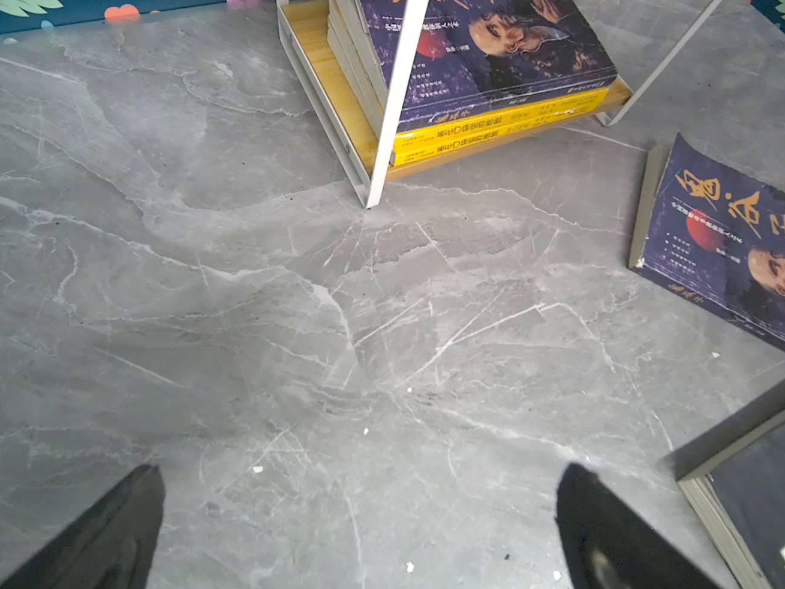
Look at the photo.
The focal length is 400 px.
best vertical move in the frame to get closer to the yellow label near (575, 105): up
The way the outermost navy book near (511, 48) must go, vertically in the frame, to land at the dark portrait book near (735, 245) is down.
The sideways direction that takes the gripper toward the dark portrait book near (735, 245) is right.
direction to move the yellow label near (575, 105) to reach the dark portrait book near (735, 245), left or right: right
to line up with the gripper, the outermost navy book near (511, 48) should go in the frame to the left.
